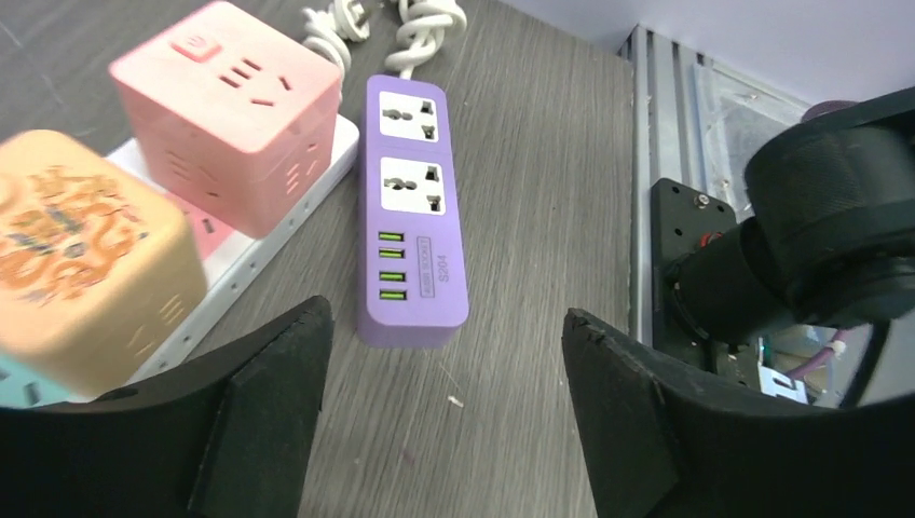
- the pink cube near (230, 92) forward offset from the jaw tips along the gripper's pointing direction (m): 0.073
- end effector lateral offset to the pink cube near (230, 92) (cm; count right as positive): -7.9
